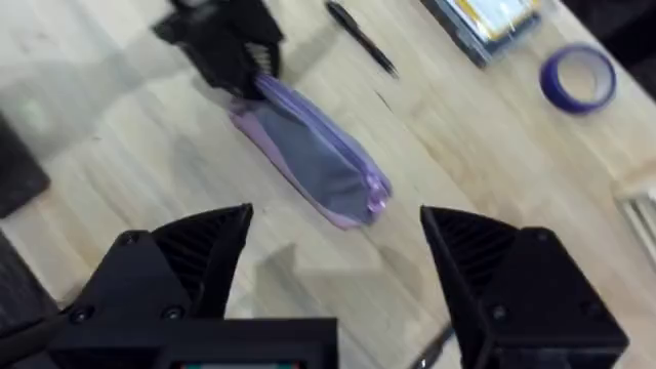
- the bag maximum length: 7.0 inches.
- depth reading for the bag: 15.9 inches.
